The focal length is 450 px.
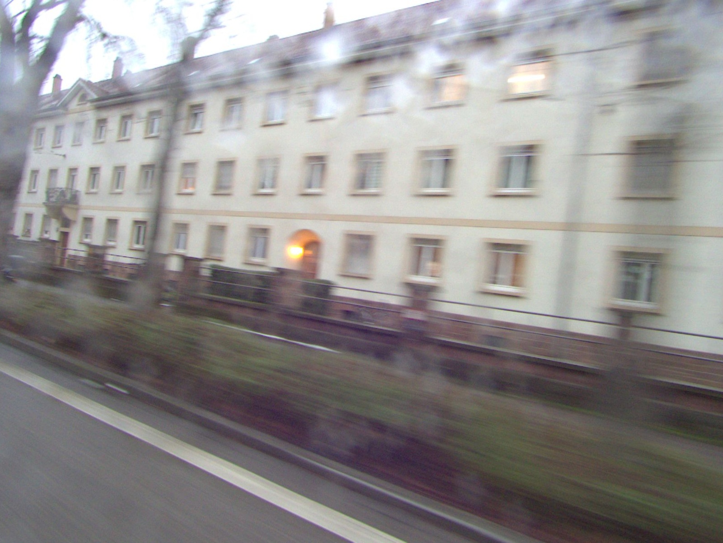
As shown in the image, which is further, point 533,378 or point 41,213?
point 41,213

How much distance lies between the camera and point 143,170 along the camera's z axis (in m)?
25.0

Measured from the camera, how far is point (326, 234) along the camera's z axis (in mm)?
17776

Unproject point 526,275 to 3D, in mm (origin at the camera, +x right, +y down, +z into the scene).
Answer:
(5021, 135, 13619)

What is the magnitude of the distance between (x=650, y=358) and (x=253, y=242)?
18239 millimetres

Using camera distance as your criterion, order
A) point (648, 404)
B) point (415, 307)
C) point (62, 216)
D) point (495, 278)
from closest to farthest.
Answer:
1. point (648, 404)
2. point (415, 307)
3. point (495, 278)
4. point (62, 216)

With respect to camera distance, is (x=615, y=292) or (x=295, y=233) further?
(x=295, y=233)

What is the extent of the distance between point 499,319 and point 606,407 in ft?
23.0

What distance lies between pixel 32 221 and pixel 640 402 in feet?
124

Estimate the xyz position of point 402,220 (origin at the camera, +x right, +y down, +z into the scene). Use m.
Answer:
(1.47, -1.76, 16.04)

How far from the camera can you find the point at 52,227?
97.5 ft

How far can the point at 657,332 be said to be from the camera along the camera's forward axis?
11.3 feet

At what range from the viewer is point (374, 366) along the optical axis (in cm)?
884

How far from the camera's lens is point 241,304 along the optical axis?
11.7 m

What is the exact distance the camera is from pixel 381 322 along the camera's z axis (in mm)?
16005

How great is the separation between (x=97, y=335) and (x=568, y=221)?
12234 mm

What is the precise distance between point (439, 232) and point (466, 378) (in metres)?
7.78

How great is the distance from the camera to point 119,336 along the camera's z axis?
6015 millimetres

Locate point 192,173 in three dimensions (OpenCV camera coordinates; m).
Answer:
(-8.63, -4.78, 22.83)

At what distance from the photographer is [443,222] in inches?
598

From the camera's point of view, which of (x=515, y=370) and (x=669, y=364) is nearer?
(x=515, y=370)

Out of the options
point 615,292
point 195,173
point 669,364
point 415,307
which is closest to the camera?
point 415,307

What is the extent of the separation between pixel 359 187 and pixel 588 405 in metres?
12.1
